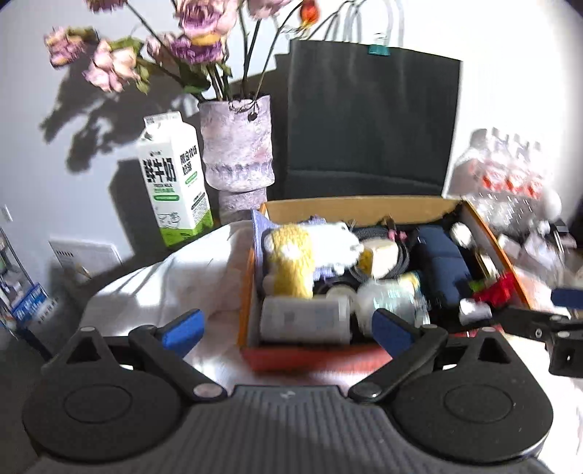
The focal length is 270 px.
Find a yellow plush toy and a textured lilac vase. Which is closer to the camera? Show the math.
Yellow plush toy: at (288, 244), depth ≈ 30.9 cm
Textured lilac vase: at (237, 157), depth ≈ 38.8 cm
Comparison: 30.9 < 38.8
Closer to the camera: yellow plush toy
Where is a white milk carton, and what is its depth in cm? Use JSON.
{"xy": [168, 155], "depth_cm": 34.6}
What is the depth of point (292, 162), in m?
0.397
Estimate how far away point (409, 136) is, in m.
0.345
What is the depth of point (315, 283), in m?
0.339
